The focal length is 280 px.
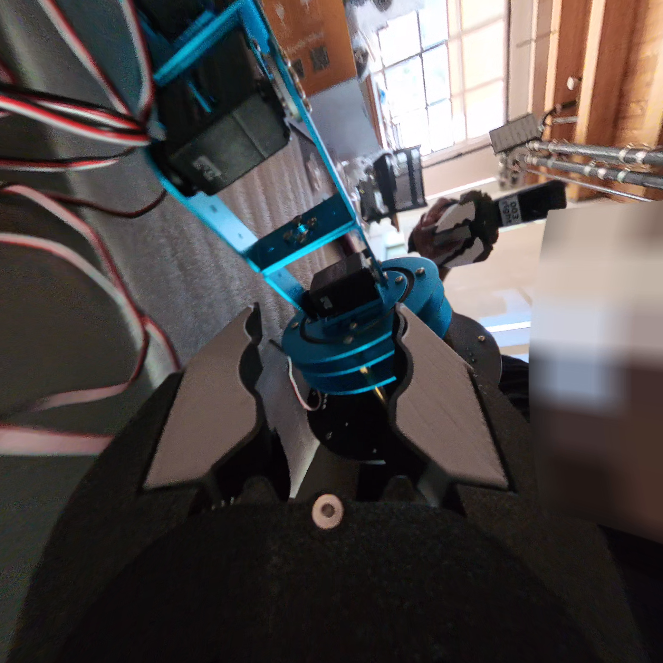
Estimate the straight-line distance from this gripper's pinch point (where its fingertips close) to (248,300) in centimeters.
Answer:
6.7

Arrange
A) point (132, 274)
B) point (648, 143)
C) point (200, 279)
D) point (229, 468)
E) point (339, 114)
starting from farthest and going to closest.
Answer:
point (648, 143) → point (339, 114) → point (200, 279) → point (132, 274) → point (229, 468)

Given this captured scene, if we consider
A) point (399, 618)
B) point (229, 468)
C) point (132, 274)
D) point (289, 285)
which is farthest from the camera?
point (289, 285)

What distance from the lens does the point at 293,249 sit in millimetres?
138

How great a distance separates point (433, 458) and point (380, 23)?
703 mm

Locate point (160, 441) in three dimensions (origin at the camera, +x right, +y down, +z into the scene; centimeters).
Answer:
(-4.2, 2.7, 6.8)

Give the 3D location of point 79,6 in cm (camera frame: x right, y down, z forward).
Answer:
(-10.0, -12.9, 11.1)

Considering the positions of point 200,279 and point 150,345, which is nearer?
point 150,345

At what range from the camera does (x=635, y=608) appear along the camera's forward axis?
0.254 meters

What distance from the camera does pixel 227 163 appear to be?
101 millimetres

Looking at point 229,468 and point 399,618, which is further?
point 229,468

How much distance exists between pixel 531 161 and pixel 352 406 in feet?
19.535

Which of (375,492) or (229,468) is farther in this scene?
(375,492)

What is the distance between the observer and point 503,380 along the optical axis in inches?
18.34

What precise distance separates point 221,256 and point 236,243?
0.041m

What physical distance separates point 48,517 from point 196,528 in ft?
0.235

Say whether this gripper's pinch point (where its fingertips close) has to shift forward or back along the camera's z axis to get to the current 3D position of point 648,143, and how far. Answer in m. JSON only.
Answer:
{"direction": "forward", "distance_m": 2.563}

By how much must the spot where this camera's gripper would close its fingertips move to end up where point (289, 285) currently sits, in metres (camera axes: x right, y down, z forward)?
(-0.026, -0.014, 0.017)

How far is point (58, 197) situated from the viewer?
0.094 meters

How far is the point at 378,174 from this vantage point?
214.8 centimetres

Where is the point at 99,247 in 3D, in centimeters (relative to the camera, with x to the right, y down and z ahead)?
(-8.6, -3.1, 10.3)

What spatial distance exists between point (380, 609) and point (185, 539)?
0.109 feet

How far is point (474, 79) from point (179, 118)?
688.6 cm

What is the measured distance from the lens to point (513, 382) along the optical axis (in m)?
0.455

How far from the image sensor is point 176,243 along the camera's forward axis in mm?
138

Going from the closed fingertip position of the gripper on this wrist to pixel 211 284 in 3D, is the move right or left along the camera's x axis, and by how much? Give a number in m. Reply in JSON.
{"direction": "left", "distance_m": 0.067}

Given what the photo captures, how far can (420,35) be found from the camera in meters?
4.630
